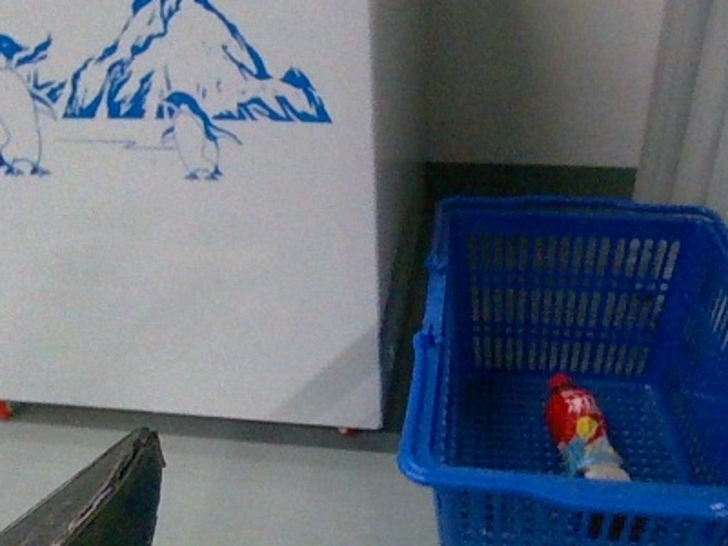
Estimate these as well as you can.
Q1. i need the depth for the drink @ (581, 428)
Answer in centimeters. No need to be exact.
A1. 77 centimeters

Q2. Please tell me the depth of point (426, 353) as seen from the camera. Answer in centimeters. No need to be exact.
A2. 64 centimeters

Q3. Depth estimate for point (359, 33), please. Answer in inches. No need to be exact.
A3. 24 inches

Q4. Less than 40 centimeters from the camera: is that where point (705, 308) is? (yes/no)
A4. no

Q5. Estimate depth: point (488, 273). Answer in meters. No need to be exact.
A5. 0.87 meters

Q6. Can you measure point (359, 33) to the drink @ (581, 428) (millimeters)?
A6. 465 millimeters

